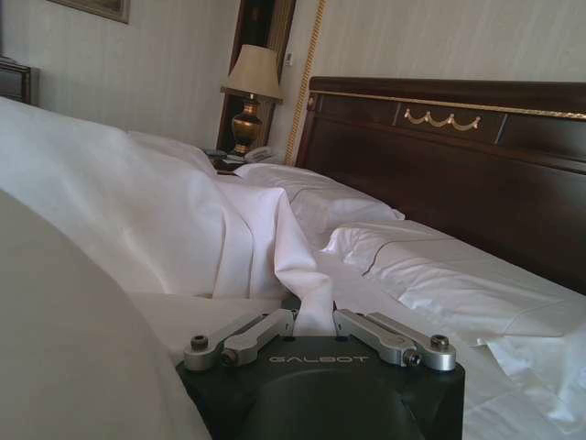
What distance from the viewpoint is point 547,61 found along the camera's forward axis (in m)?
1.074

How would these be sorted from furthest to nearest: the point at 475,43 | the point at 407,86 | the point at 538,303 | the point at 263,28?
the point at 263,28
the point at 407,86
the point at 475,43
the point at 538,303

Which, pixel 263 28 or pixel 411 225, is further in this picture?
pixel 263 28

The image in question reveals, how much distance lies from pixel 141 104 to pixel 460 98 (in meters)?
2.861

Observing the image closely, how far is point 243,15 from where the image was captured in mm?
3250

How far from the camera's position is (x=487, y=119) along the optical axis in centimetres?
117.6

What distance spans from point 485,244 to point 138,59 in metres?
3.146

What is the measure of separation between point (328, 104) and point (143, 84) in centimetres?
206.3

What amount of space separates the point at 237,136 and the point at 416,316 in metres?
1.952

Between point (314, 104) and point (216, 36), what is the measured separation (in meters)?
1.876

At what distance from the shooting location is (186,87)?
337.8 centimetres

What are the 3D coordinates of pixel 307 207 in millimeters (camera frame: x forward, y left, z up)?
(1396, -72, 57)

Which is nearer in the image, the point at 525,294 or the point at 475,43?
the point at 525,294

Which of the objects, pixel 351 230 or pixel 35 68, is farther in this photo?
pixel 35 68

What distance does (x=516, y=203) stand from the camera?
109.8cm

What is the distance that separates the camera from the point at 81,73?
2.970 metres

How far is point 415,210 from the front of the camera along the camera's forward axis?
1.431 meters

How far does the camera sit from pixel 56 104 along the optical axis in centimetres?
295.7

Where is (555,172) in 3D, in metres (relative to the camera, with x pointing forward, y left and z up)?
(1.009, -0.758, 0.141)

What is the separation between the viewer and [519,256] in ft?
3.564

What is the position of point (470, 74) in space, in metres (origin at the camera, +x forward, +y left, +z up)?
(1.290, -0.659, 0.536)

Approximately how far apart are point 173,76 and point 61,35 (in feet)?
2.913

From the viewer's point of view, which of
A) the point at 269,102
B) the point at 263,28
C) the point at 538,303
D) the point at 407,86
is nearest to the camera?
the point at 538,303
